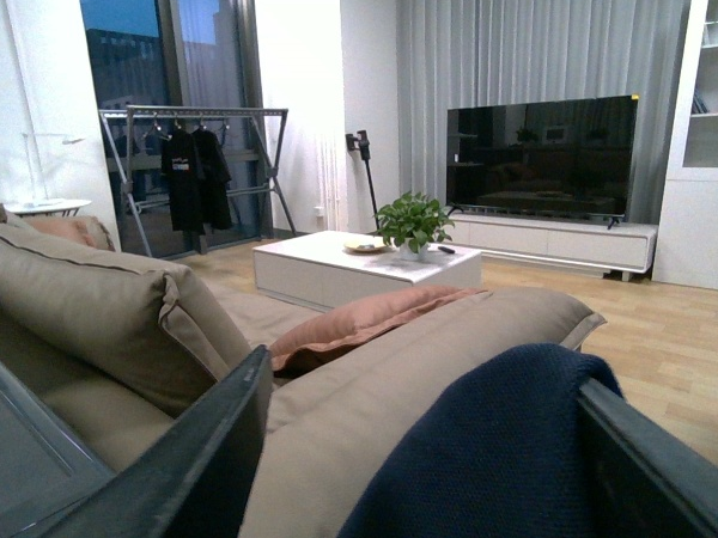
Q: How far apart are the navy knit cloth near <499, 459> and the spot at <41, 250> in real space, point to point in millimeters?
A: 973
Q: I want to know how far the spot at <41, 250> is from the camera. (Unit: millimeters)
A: 850
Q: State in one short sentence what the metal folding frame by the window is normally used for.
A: It is used for hanging clothes to dry or air out.
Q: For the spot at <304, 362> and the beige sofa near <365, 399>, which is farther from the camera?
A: spot at <304, 362>
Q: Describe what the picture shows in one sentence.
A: A living room with a beige sofa, a white coffee table with a green plant on it, a large TV on a low white cabinet, and a rack of dark clothes by the window, with dark gripper fingers and dark blue fabric in the foreground.
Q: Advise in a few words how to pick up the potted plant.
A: Grip the pot, keeping it upright.
